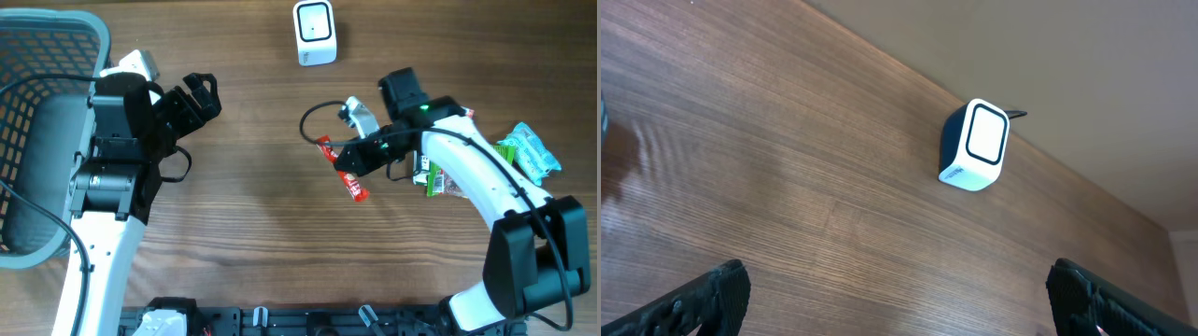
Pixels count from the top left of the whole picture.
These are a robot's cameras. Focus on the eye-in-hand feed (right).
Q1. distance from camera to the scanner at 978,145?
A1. 0.45 m

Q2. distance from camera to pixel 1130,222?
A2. 0.76 m

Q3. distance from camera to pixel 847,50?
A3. 0.48 m

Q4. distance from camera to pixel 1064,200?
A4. 0.65 m

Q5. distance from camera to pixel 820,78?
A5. 0.44 m

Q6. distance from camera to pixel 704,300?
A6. 0.07 m

